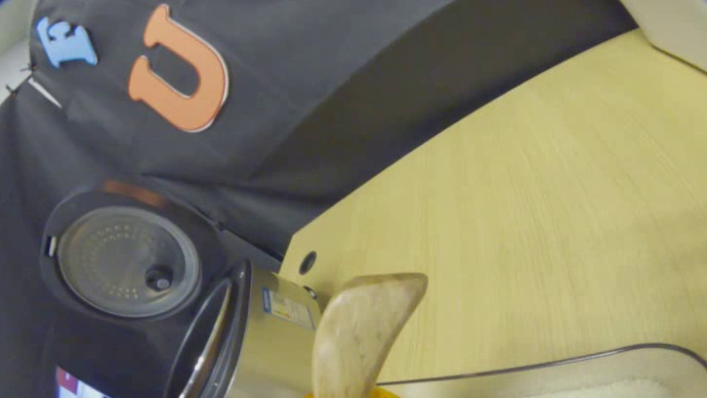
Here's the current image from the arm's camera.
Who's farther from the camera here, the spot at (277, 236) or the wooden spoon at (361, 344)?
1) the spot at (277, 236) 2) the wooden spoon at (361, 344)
1) the spot at (277, 236)
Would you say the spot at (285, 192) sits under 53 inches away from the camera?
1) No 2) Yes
2) Yes
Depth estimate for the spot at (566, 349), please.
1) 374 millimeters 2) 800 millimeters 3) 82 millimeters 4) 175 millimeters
4) 175 millimeters
